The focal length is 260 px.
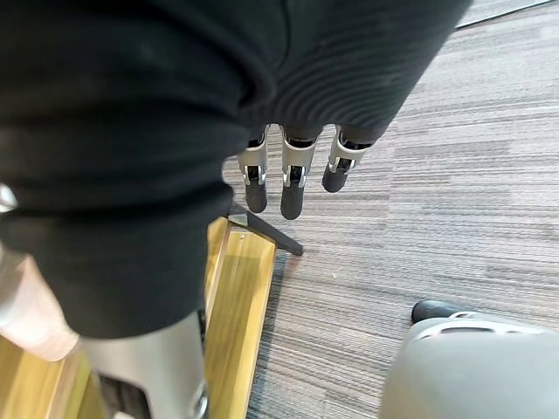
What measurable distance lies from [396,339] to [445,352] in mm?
405

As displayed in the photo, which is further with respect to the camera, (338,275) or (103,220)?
(338,275)

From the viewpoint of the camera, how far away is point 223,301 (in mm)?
553

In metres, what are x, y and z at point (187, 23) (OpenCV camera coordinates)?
(-0.012, -0.027, 0.036)

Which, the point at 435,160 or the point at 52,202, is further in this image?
the point at 435,160

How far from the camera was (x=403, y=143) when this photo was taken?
0.594 meters

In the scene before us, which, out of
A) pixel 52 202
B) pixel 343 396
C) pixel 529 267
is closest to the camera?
pixel 52 202

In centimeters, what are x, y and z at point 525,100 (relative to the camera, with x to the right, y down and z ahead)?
(49.3, -23.3, 50.9)

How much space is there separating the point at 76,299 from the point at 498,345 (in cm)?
19.6

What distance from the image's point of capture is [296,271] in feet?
2.064

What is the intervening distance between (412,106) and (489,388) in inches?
25.01

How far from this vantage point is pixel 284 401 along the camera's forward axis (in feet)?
1.839

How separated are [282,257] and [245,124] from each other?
1.971 feet

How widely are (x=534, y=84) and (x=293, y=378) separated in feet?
2.519

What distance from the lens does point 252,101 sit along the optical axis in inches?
2.24

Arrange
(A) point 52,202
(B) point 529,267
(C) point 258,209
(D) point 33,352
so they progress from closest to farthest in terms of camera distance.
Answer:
1. (A) point 52,202
2. (C) point 258,209
3. (D) point 33,352
4. (B) point 529,267

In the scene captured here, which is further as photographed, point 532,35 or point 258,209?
point 532,35

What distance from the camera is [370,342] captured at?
518 mm

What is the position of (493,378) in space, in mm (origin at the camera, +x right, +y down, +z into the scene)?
(104, 75, 123)

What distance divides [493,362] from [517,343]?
31 millimetres

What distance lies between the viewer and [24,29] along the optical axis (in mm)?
30

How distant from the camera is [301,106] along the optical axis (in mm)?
70

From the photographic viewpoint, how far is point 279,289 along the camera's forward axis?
637mm
